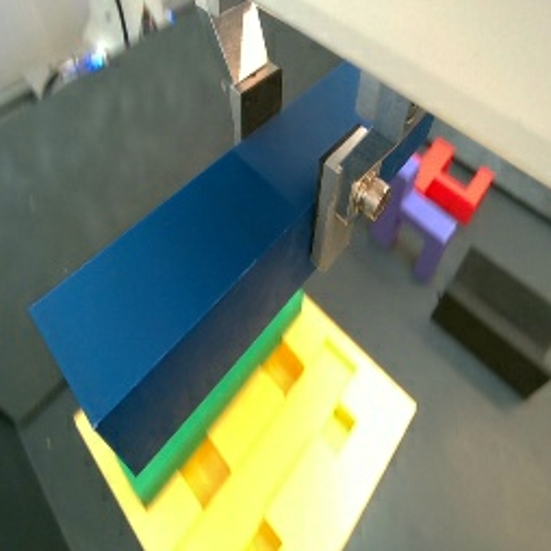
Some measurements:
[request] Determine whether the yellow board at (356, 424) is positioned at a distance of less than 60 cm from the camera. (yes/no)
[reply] Yes.
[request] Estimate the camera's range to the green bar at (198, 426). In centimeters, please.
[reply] The depth is 28.7 cm.
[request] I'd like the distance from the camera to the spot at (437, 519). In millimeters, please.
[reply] I'd estimate 327 mm.
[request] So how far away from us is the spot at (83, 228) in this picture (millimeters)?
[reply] The camera is 385 mm from the spot at (83, 228).
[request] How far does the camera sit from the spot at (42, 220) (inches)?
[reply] Maybe 14.2 in.
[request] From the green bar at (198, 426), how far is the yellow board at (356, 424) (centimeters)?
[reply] Looks like 14.4 cm.
